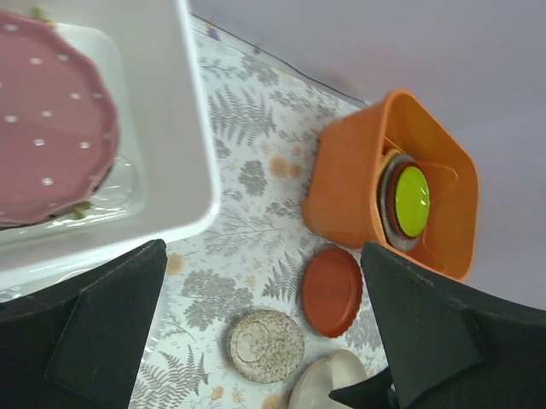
- Before grasping the pink plate at pixel (60, 134), does the gripper need to go left?
- yep
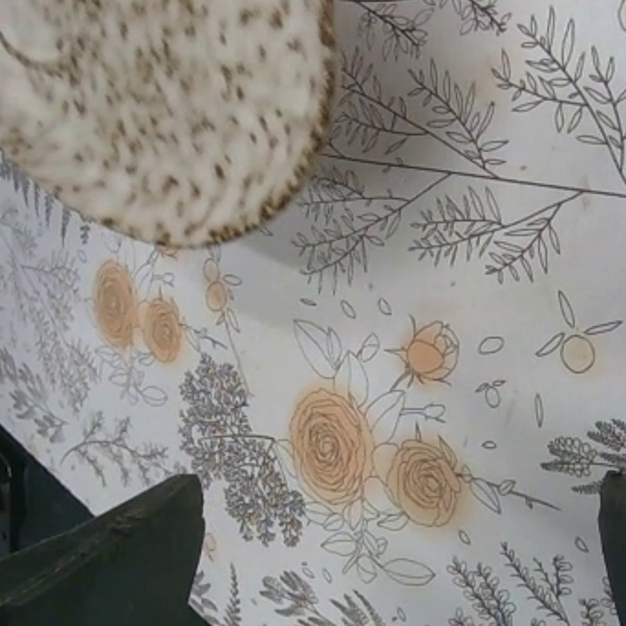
- Before grasping the speckled beige plate at pixel (156, 86), does the gripper need to go left?
- yep
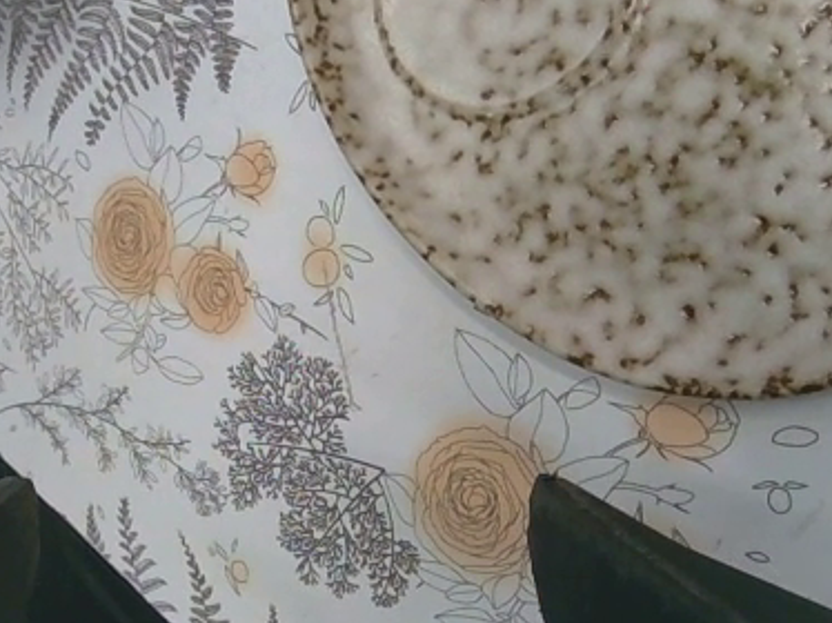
- Before grasping the speckled beige plate at pixel (668, 94), does the gripper need to go left?
- nope
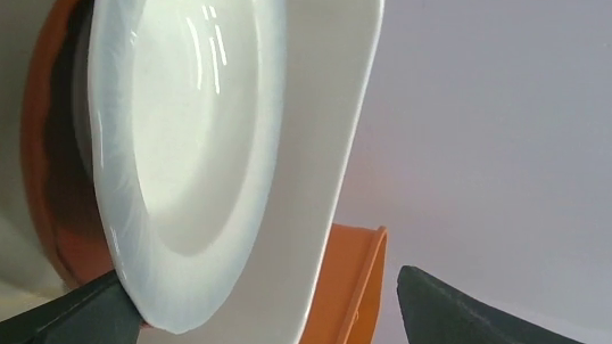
- Before grasping the small white plate at pixel (187, 66), does the gripper need to go left?
- yep
